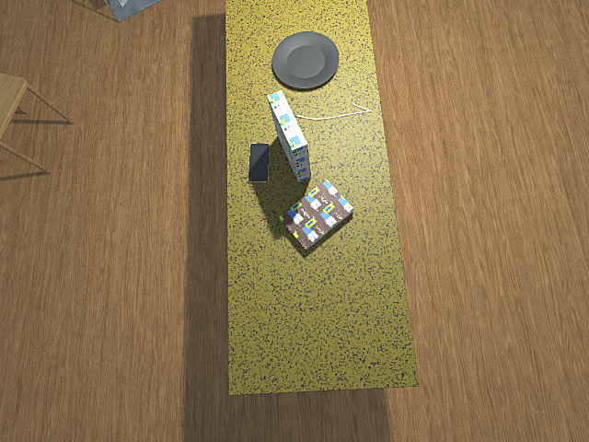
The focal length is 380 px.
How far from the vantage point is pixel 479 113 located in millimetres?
2411

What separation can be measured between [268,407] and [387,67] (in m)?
2.22

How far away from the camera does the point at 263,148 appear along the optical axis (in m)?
1.45

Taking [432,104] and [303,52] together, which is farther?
[432,104]

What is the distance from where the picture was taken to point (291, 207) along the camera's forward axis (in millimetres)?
1348

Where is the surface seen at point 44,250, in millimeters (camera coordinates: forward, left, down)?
(2417, 1578, 183)

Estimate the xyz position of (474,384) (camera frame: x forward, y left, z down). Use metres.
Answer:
(1.994, -0.938, 0.852)

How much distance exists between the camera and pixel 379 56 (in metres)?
2.59

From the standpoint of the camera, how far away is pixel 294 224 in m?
1.33

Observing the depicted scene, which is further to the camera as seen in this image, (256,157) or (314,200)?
(256,157)

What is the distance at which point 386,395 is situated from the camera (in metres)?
2.02

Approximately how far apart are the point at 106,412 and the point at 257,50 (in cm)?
204.5

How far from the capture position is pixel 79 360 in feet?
7.24

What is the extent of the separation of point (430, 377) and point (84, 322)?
1.99 meters

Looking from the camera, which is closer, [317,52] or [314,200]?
[314,200]

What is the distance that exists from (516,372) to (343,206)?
1.45m

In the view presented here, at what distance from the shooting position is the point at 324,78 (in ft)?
4.92
